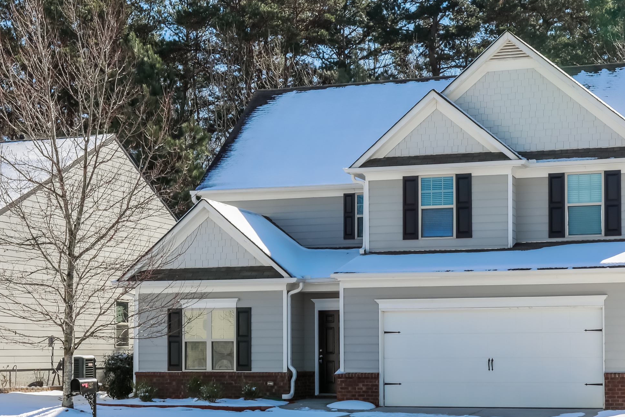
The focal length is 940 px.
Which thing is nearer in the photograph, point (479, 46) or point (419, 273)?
point (419, 273)

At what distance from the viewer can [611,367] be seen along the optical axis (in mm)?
20531

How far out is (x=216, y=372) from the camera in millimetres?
24070

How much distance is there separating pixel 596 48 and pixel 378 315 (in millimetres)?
27351

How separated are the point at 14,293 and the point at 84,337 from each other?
870 centimetres

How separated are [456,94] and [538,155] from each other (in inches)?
111

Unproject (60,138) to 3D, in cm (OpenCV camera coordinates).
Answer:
(-662, -185, 2523)

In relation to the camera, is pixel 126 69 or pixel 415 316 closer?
pixel 415 316

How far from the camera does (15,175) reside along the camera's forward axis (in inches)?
1155

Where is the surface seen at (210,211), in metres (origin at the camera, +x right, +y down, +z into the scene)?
(-2.61, 0.08, 24.29)

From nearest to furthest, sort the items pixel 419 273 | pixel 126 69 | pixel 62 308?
1. pixel 419 273
2. pixel 62 308
3. pixel 126 69

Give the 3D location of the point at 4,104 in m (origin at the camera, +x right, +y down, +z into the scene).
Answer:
(-7.17, -2.43, 22.48)

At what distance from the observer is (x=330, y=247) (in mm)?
26355

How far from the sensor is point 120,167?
105ft

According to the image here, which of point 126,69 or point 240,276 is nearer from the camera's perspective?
point 240,276

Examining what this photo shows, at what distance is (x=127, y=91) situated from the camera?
2302 centimetres

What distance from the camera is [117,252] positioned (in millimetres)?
31373

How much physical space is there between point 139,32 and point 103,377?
24.1 metres

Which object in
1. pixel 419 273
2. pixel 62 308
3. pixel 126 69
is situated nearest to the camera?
pixel 419 273

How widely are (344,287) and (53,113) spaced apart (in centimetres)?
784

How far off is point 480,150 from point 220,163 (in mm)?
9174

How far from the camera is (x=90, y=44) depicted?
67.5ft

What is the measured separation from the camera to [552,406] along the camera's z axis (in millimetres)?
20805
